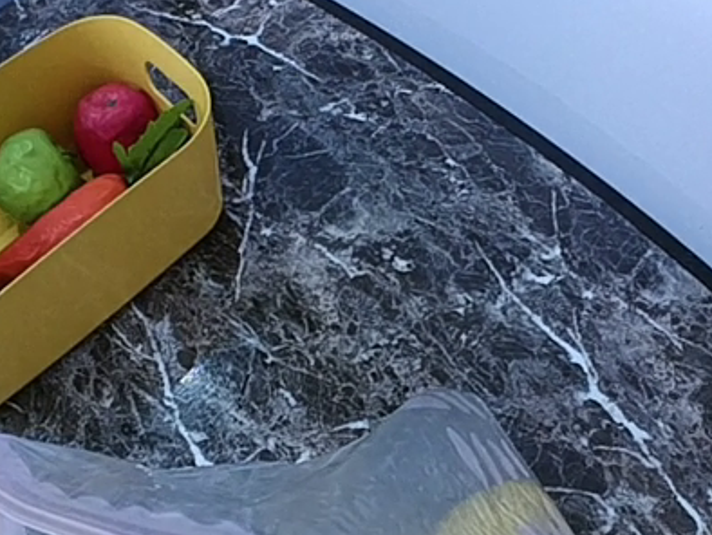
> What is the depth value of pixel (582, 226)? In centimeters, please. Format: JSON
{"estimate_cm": 48.1}
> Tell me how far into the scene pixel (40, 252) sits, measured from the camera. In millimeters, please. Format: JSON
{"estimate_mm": 444}
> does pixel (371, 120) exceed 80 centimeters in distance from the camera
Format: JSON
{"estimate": false}
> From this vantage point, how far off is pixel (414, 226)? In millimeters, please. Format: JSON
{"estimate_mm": 483}
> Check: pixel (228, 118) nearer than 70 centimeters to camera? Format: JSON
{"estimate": true}
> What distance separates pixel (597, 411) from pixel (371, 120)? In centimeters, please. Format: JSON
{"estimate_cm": 31.2}
